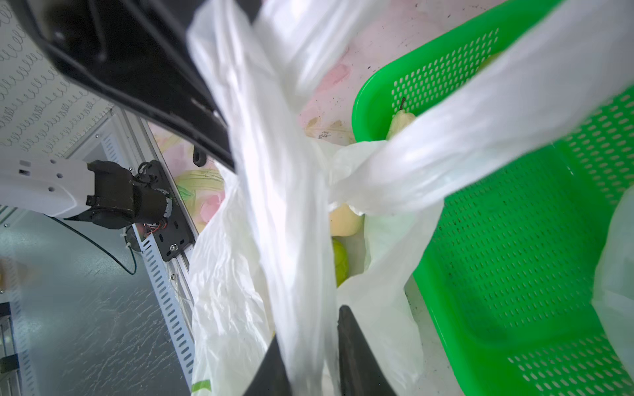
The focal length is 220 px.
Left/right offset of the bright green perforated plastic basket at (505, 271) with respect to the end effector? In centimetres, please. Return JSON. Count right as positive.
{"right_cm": 24.2}

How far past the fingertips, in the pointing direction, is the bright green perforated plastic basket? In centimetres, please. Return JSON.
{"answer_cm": 15.0}

